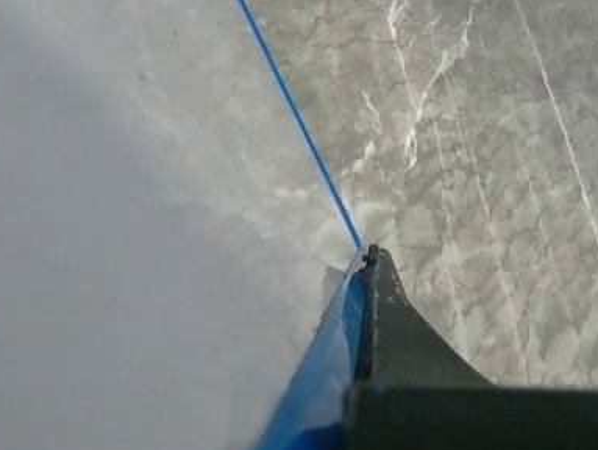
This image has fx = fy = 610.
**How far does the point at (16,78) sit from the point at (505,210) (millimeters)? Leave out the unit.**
192

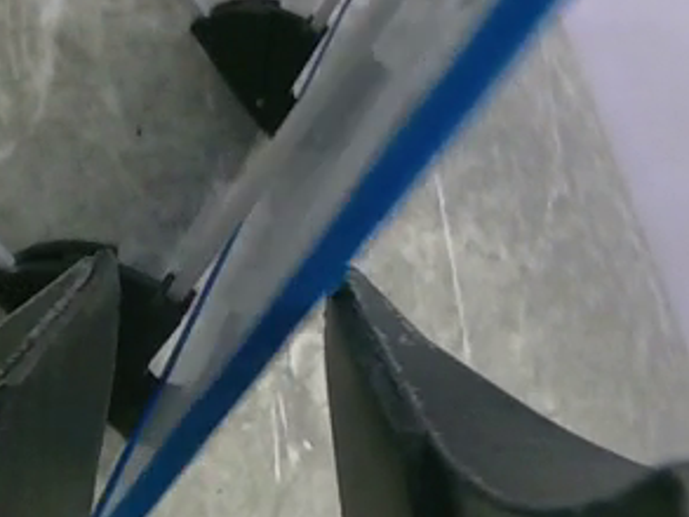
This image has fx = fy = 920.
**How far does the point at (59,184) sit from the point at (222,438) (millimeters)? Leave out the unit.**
94

